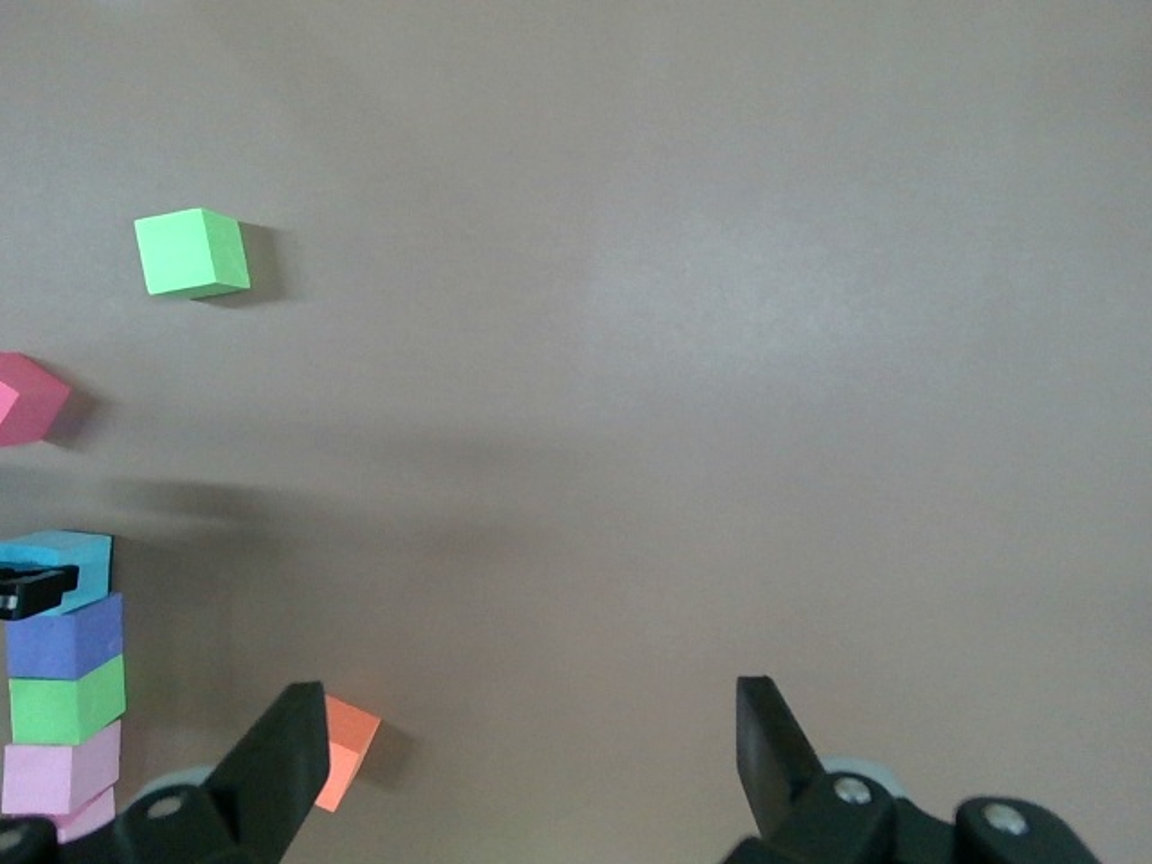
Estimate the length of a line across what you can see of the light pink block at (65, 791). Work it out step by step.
True span ~ 6.6 cm
Edges: (56, 746), (71, 816)
Apparent span = sqrt((71 - 56)**2 + (816 - 746)**2) = 72 px
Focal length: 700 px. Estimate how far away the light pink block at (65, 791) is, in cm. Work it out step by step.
Depth = focal length * true span / apparent span = 700 * 6.6 / 72 = 64.2 cm
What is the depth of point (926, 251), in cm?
59.1
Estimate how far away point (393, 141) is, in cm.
60.3
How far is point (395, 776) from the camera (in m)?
0.673
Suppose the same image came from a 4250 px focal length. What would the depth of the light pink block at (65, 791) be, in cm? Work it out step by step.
Depth = focal length * true span / apparent span = 4250 * 6.6 / 72 = 389.6 cm
